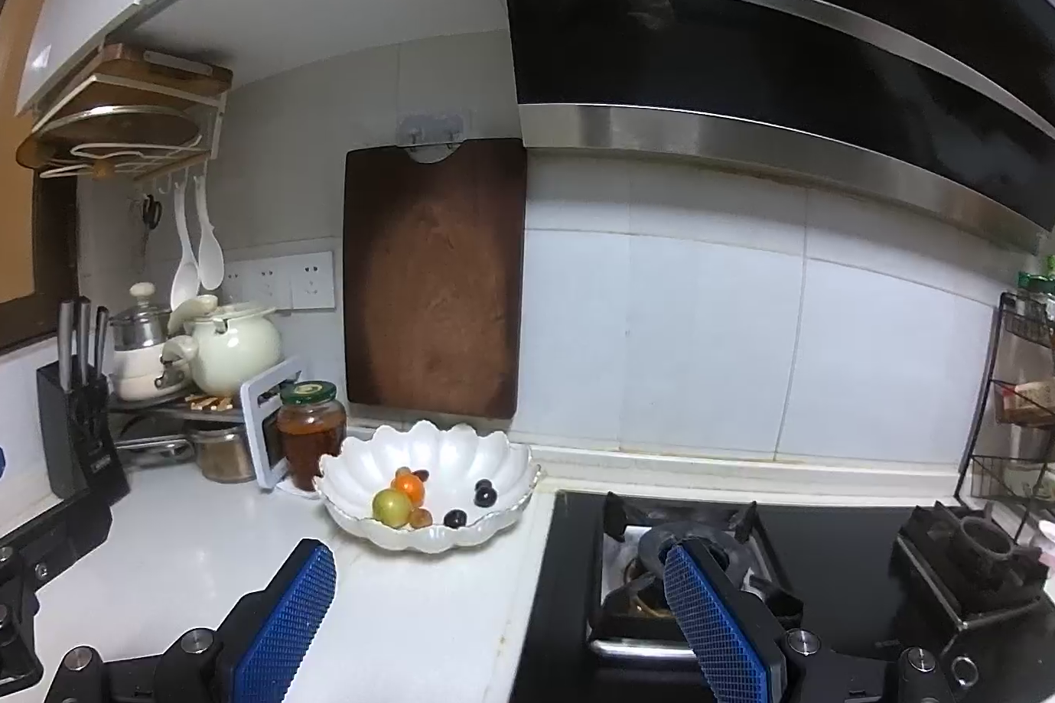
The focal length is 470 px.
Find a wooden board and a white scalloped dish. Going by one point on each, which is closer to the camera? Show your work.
Wooden board: pixel (431, 233), depth: about 61.6 cm
White scalloped dish: pixel (456, 457), depth: about 70.2 cm
Comparison: 61.6 < 70.2
Answer: wooden board
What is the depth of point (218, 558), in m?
0.48
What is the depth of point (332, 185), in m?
0.65
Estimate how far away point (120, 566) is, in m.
0.43
